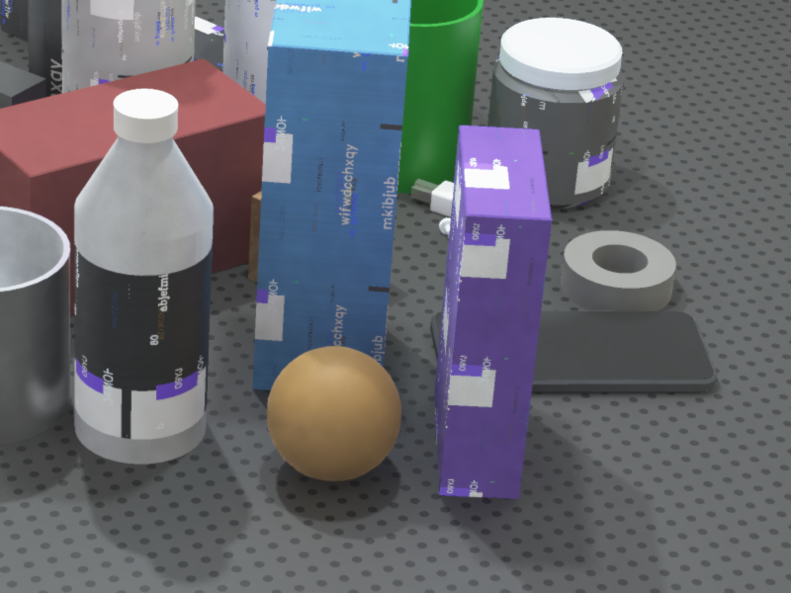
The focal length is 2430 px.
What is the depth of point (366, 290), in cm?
123.8
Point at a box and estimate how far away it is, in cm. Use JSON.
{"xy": [490, 310], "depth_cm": 114.8}
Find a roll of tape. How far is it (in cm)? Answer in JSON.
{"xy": [617, 272], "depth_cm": 140.1}
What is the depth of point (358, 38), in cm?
118.0
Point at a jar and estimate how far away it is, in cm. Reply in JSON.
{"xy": [562, 101], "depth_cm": 141.7}
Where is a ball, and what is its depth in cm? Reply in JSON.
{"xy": [333, 413], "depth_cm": 116.7}
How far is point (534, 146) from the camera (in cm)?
118.1
